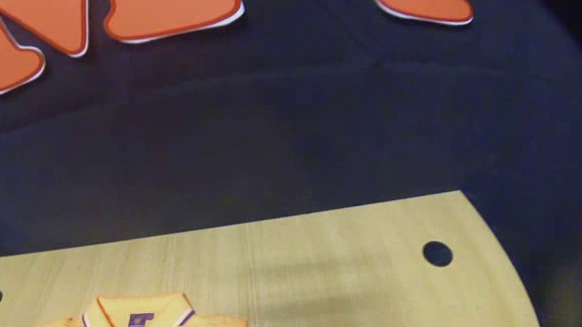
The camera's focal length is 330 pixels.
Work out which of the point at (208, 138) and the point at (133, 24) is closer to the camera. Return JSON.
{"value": "point at (133, 24)"}

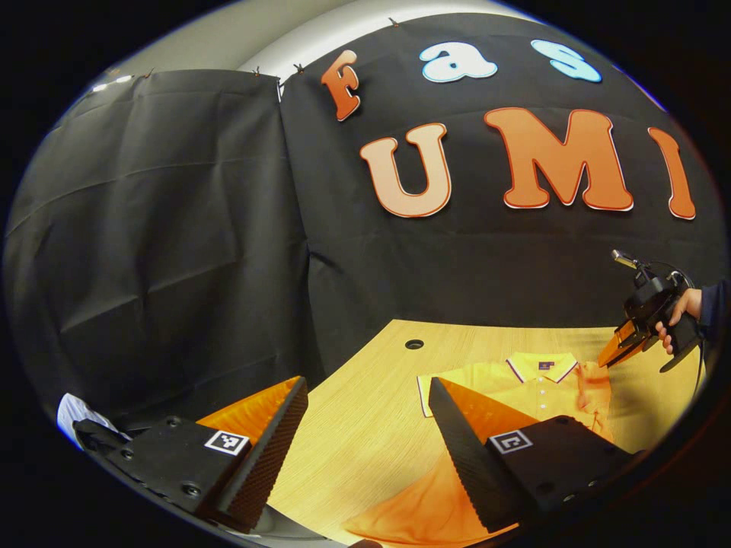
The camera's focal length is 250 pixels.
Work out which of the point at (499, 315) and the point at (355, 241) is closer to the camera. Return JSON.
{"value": "point at (499, 315)"}

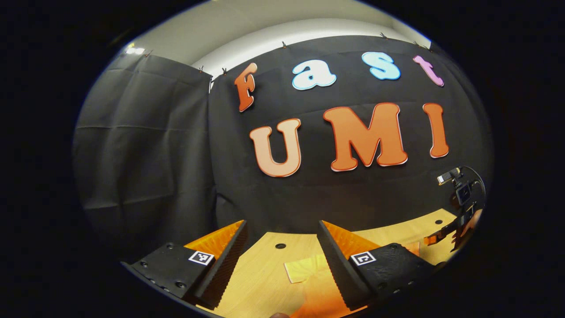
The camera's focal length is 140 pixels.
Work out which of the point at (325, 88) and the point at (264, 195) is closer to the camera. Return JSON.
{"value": "point at (325, 88)"}

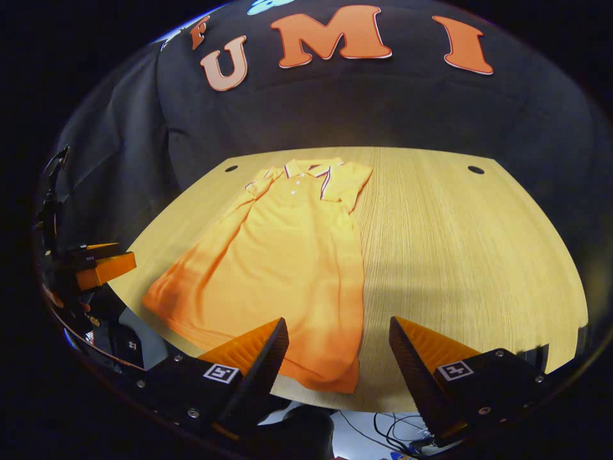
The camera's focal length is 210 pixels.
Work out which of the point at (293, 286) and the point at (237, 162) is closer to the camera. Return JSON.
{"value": "point at (293, 286)"}

